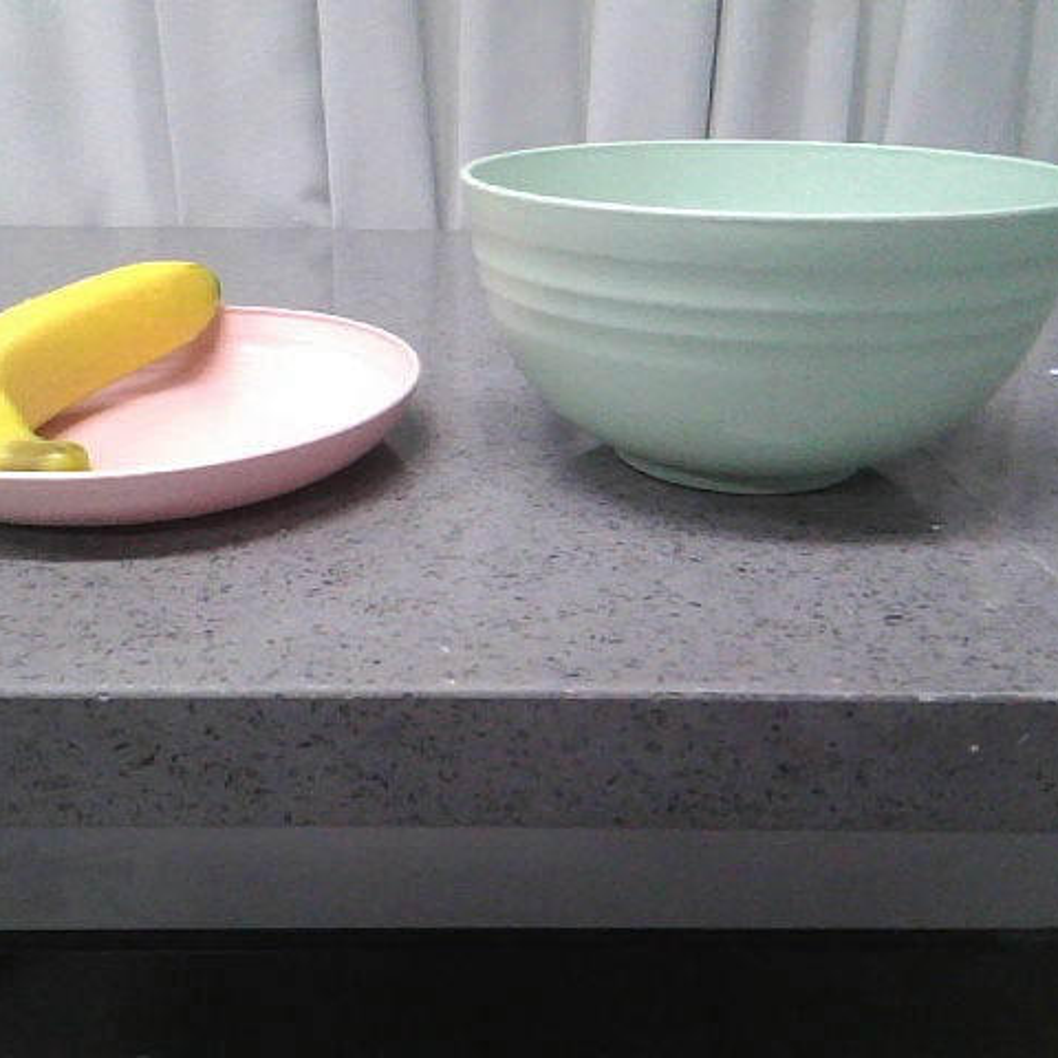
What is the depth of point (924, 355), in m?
0.289
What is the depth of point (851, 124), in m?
0.831
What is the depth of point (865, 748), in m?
0.255
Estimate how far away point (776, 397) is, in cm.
29.3
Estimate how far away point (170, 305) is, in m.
0.433
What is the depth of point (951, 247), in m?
0.270
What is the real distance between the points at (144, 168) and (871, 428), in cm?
68.0
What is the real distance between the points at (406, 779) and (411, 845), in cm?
4.1
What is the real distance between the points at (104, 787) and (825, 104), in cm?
76.1
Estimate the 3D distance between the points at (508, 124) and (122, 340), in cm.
48.4
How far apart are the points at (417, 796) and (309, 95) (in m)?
0.674
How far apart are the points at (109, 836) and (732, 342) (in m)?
0.211
